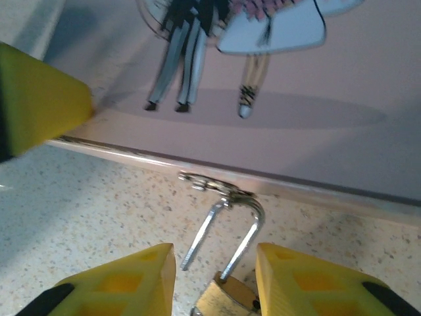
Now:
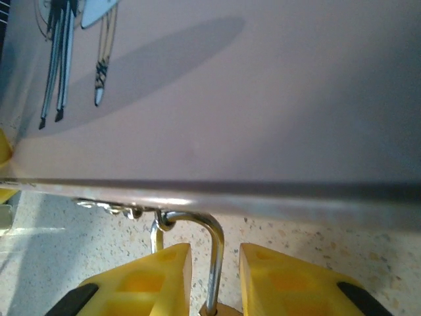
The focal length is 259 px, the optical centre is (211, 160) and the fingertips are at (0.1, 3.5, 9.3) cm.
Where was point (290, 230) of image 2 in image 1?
[289, 227]
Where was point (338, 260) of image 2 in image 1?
[323, 253]
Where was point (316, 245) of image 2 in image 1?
[308, 242]
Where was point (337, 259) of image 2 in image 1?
[322, 253]
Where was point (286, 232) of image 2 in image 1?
[285, 228]
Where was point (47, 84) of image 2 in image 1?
[159, 75]
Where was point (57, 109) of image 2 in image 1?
[178, 102]
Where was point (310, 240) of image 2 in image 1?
[304, 237]
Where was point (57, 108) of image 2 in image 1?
[178, 101]
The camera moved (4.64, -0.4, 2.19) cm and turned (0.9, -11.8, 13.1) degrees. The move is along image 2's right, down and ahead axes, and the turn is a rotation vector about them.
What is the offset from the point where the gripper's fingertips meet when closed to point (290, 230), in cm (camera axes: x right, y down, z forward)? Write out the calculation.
Match in image 1: (289, 227)
Lens distortion: small
With the camera's turn undone = (289, 227) rotated by (-0.9, 11.8, -13.1) degrees = (368, 210)
Shift in x = 368 − 290 = 78 px
Pixels from centre = 368 − 211 = 157 px
Depth = (focal length × move right − pixels from centre × move ahead) ÷ shift = (259 × 4.64 − 157 × 2.19) ÷ 78 = (1201.76 − 343.83) ÷ 78 = 857.93 ÷ 78 = 11.0 cm
Right of the camera = (x − centre x) × depth ÷ focal length = (290 − 211) × 11.0 ÷ 259 = 3.4 cm
Down from the camera = (y − centre y) × depth ÷ focal length = (230 − 160) × 11.0 ÷ 259 = 3.0 cm
Offset = (right, down, depth) − fingertips = (3.4, 3.0, 11.0) − (0.1, 3.5, 9.3) = (3.3, -0.5, 1.7) cm
Is that point where the fingertips would close? no
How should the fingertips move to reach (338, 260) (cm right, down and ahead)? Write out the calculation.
Match in image 1: (323, 253)
Lens distortion: small
With the camera's turn undone = (323, 253) rotated by (-0.9, 11.8, -13.1) degrees = (417, 232)
Shift in x = 417 − 338 = 79 px
Pixels from centre = 417 − 211 = 206 px
Depth = (focal length × move right − pixels from centre × move ahead) ÷ shift = (259 × 4.64 − 206 × 2.19) ÷ 79 = (1201.76 − 451.14) ÷ 79 = 750.62 ÷ 79 = 9.5 cm
Right of the camera = (x − centre x) × depth ÷ focal length = (338 − 211) × 9.5 ÷ 259 = 4.7 cm
Down from the camera = (y − centre y) × depth ÷ focal length = (260 − 160) × 9.5 ÷ 259 = 3.7 cm
Offset = (right, down, depth) − fingertips = (4.7, 3.7, 9.5) − (0.1, 3.5, 9.3) = (4.6, 0.2, 0.2) cm
Is that point where the fingertips would close? maybe
